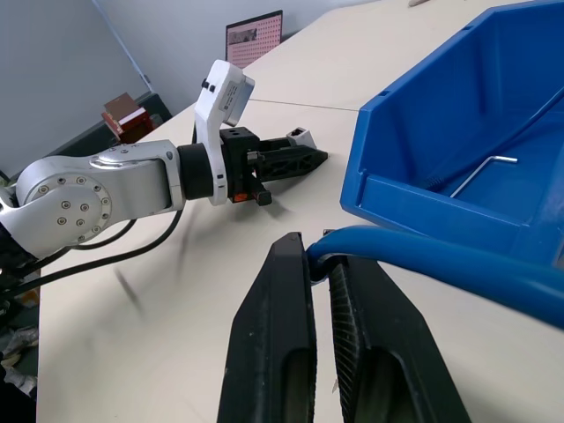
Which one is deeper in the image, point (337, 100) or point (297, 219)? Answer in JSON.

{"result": "point (337, 100)"}

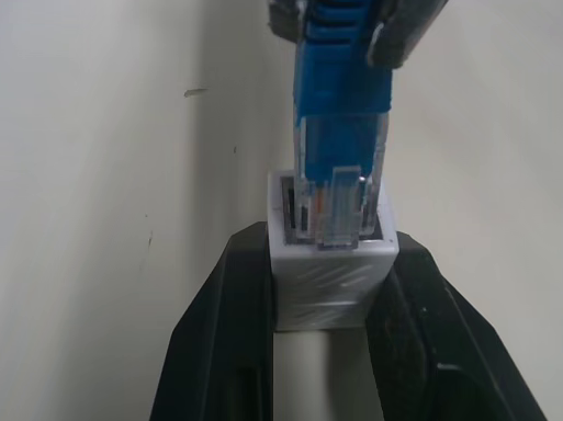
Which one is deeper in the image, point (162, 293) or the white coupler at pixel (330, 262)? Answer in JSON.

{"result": "point (162, 293)"}

